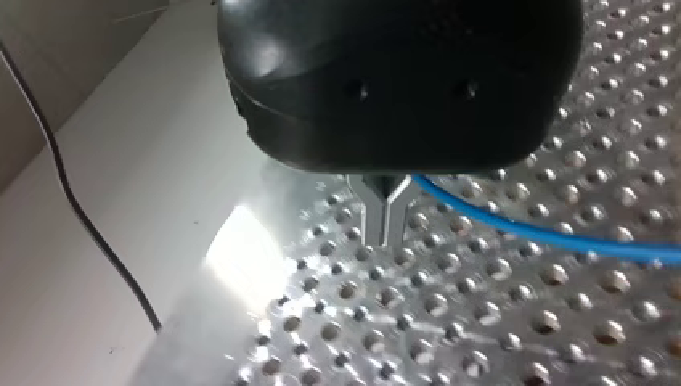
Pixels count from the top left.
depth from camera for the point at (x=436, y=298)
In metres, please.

0.196

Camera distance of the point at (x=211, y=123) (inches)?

70.6

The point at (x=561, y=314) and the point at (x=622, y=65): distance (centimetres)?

13.8

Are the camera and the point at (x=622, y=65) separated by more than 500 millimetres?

No.

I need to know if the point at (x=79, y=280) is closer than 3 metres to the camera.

Yes.

